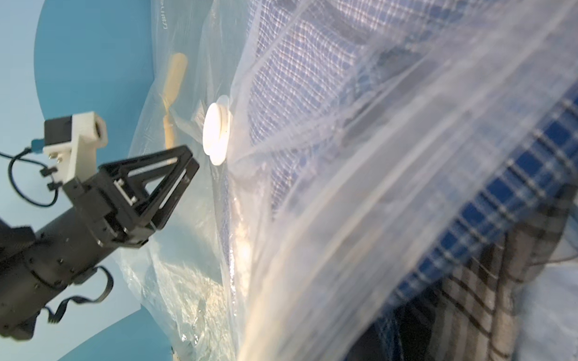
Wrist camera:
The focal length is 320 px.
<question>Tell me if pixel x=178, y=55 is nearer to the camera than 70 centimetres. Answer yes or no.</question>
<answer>Yes.</answer>
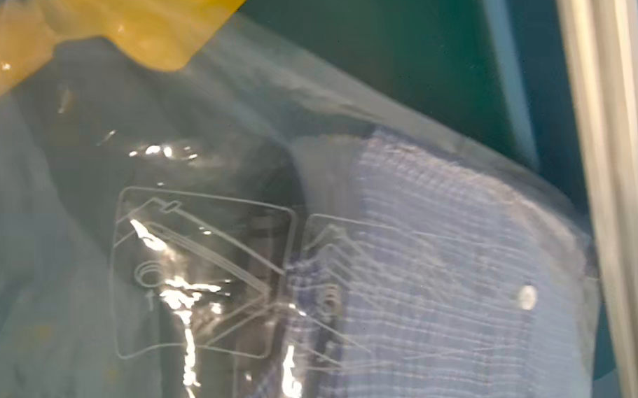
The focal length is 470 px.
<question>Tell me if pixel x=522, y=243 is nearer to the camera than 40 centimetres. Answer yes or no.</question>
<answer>Yes.</answer>
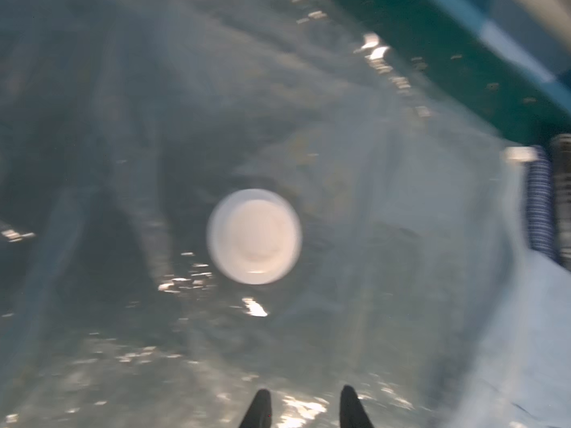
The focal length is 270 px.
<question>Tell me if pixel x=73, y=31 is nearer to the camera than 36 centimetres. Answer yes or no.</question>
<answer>Yes.</answer>
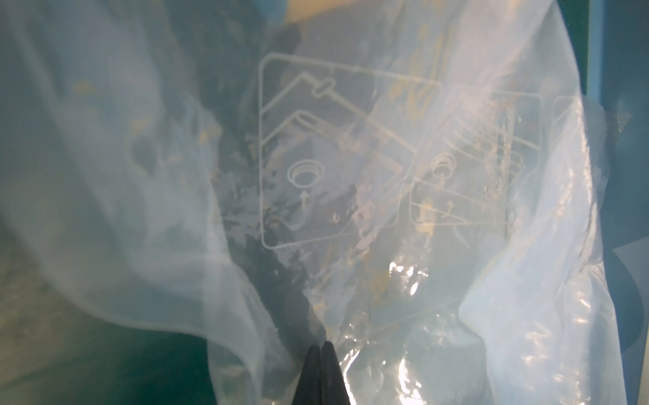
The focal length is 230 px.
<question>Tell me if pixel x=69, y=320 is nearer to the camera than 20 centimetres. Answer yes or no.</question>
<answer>Yes.</answer>
